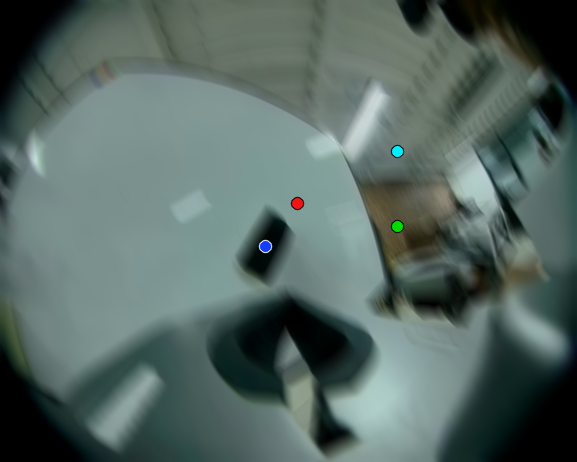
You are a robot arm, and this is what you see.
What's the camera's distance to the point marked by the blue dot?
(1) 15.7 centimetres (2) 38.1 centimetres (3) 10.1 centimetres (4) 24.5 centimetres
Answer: 4
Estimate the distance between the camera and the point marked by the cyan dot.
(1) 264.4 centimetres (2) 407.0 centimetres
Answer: 1
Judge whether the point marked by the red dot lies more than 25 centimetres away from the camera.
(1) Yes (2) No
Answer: 1
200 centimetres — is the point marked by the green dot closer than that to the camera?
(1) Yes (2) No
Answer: 2
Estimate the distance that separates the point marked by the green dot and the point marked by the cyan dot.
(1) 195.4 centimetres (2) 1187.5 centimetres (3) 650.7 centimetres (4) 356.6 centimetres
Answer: 1
